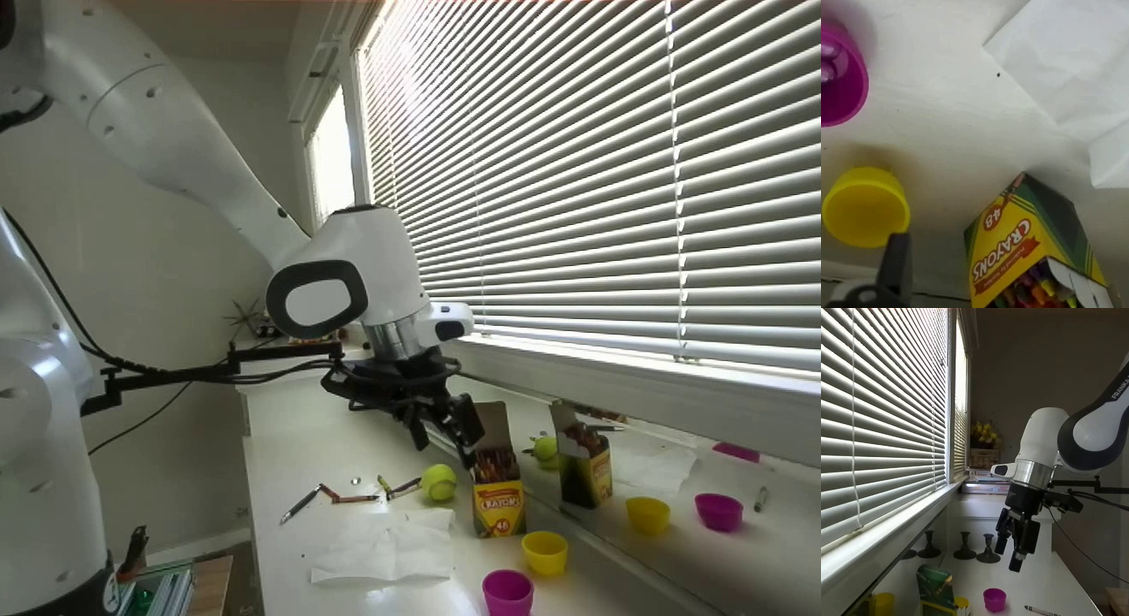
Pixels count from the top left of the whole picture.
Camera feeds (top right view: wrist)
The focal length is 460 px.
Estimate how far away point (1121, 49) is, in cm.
27.6
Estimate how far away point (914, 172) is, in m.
0.33
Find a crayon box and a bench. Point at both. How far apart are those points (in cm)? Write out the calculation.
Crayon box: pixel (1010, 239), depth ≈ 30.4 cm
Bench: pixel (928, 109), depth ≈ 29.7 cm
Offset across the image ≈ 10.1 cm
Depth offset = 30.4 - 29.7 = 0.7 cm
Straight-line distance = sqrt(offset across the image^2 + depth offset^2) = sqrt(10.1^2 + 0.7^2) = 10.1 cm
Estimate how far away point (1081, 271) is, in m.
0.28
